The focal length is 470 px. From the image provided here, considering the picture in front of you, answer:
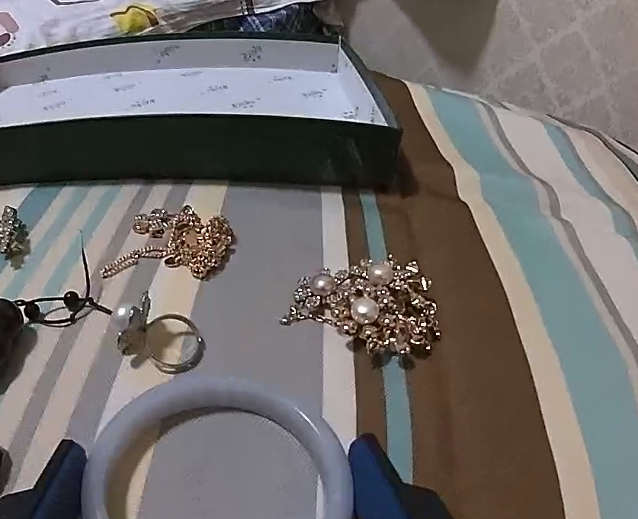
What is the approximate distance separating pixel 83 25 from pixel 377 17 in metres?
0.58

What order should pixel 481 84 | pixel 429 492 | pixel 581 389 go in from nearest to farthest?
pixel 429 492, pixel 581 389, pixel 481 84

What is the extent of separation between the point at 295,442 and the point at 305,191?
0.13m

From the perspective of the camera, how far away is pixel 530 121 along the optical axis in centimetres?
37.0

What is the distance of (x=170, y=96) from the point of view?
1.052 ft

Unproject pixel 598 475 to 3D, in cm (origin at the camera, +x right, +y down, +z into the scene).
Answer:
(9.7, 6.4, 12.2)

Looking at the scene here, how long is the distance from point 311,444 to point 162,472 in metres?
0.04

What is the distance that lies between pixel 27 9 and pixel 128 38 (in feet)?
1.72

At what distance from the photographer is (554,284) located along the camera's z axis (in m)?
0.20

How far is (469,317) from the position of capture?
17.1cm

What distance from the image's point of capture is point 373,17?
2.965 ft

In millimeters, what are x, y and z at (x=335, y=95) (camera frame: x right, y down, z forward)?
(17, -125, 342)

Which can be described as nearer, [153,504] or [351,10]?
[153,504]

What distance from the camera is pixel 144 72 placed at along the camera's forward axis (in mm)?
368

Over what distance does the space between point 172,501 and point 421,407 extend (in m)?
0.08

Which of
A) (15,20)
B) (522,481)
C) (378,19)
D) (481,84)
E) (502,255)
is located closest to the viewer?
(522,481)

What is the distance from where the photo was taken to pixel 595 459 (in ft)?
0.42

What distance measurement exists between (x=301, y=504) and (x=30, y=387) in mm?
90

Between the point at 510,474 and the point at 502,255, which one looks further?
the point at 502,255

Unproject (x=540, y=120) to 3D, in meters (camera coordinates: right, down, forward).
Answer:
(0.206, -0.129, 0.380)

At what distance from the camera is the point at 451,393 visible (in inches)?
5.57

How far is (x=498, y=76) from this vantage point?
2.565ft

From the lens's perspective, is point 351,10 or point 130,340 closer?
point 130,340
